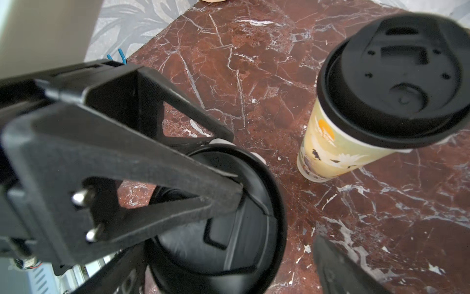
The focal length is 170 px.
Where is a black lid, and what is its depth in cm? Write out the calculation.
Pixel: (394, 89)
Opposite edges: (393, 16), (393, 148)
Span in pixels = 148 - 16 = 132 px
Physical span ≈ 8.2 cm
Distance = focal length · physical span / span in pixels = 170 · 8.2 / 132 = 10.6 cm
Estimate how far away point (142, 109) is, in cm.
12.2
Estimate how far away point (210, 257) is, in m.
0.086
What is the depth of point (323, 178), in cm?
23.1
